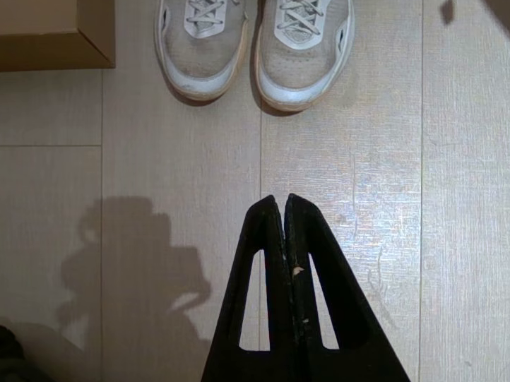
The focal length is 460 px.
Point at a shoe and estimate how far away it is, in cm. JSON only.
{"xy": [306, 34], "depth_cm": 51.9}
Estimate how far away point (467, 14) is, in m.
0.567
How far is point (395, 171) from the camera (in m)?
0.577
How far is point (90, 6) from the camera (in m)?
0.512
